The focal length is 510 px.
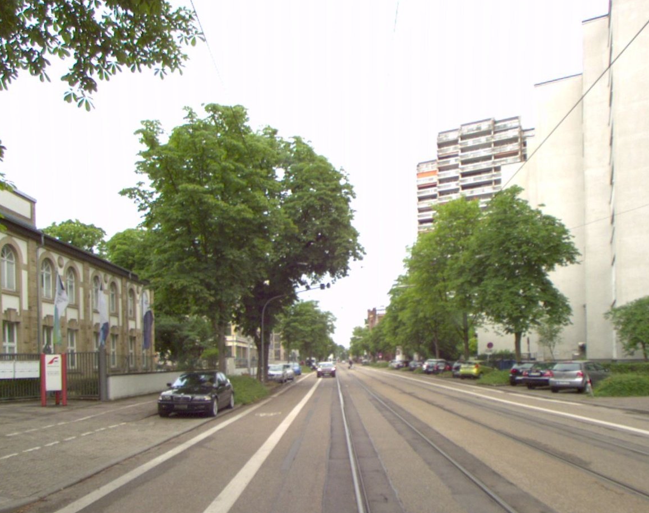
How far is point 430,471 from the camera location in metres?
6.89

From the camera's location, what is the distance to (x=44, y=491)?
6692mm

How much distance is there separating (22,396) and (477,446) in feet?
58.0

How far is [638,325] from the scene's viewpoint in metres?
26.5

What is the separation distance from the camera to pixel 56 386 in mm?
16841

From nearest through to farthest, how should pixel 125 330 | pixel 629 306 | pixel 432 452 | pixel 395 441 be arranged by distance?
pixel 432 452, pixel 395 441, pixel 629 306, pixel 125 330

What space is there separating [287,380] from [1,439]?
1180 inches

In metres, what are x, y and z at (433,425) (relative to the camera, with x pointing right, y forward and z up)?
(2.66, 11.78, -4.08)

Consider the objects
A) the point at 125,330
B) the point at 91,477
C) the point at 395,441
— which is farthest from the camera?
the point at 125,330

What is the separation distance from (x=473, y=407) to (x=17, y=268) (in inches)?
846

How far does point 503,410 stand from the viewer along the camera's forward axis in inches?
580

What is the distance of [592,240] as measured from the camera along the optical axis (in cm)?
3713

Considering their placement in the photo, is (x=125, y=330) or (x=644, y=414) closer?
(x=644, y=414)

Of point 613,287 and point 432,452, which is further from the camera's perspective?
point 613,287

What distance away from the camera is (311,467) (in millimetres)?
7526

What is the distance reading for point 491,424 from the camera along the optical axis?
38.1ft

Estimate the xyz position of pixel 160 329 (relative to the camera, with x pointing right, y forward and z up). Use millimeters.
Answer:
(-14985, 46835, -6843)

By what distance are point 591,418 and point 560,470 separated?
7.37m

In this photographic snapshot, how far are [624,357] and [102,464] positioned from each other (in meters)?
30.9

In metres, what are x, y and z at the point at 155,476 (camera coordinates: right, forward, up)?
(-2.59, 7.33, -3.35)

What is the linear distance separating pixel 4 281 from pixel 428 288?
32018 millimetres

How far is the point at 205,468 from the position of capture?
7915 millimetres

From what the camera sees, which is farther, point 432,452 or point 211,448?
point 211,448
